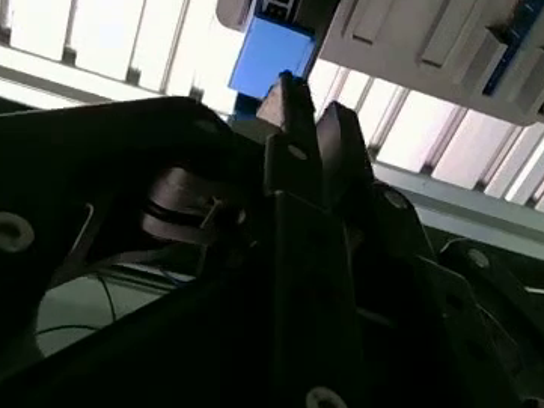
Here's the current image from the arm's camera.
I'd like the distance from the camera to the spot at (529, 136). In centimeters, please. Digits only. 37.7
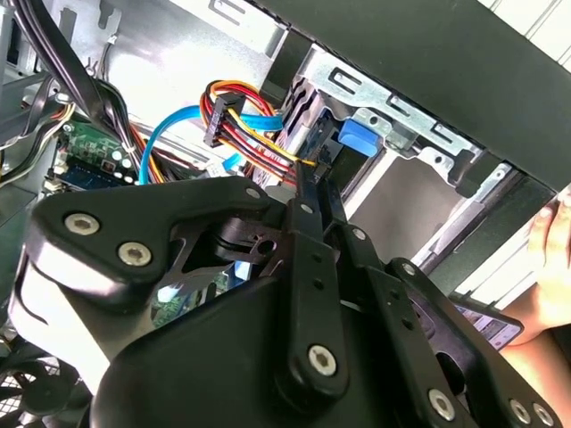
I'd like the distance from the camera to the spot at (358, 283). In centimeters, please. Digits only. 10.2
